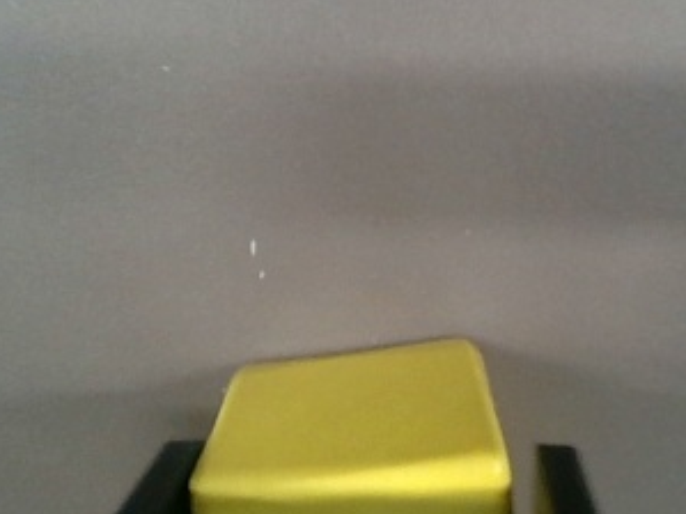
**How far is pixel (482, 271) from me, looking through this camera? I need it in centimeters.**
18

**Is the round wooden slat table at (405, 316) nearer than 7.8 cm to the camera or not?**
No round wooden slat table in this image

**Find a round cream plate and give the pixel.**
Not in view

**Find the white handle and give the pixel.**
Not visible

